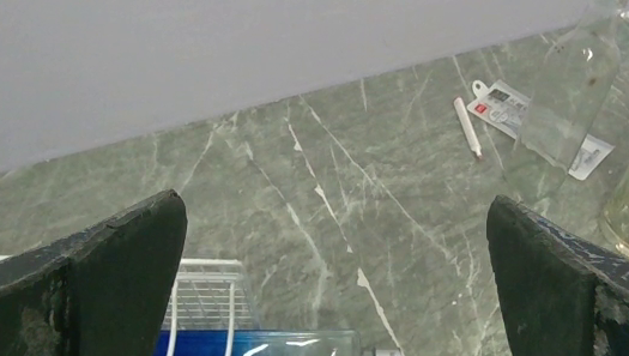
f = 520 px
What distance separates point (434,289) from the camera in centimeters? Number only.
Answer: 51.1
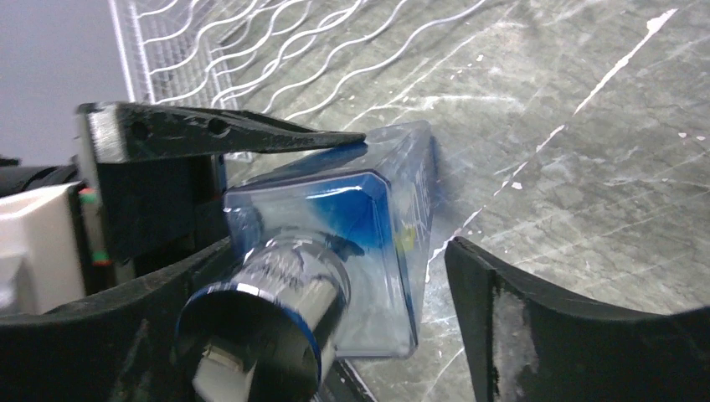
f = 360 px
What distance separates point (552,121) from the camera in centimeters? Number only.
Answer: 31.6
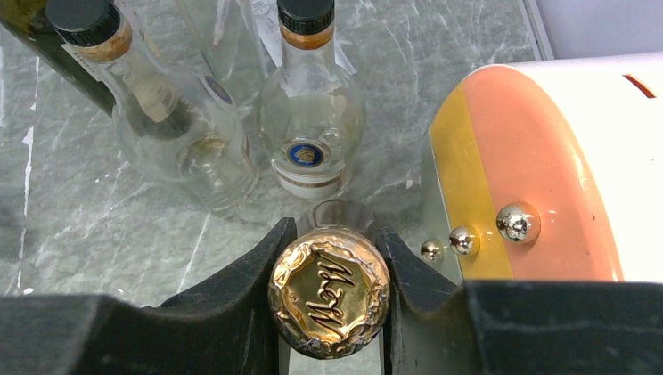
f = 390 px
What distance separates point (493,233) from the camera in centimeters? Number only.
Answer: 24.9
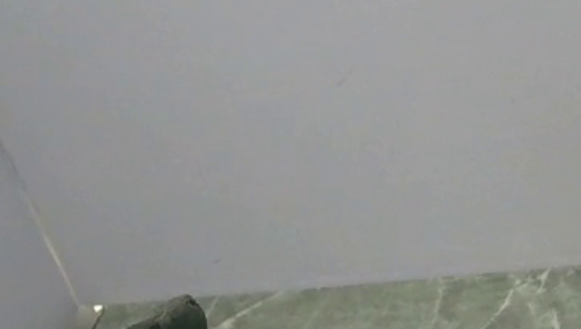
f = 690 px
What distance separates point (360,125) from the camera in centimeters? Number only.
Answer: 61.0
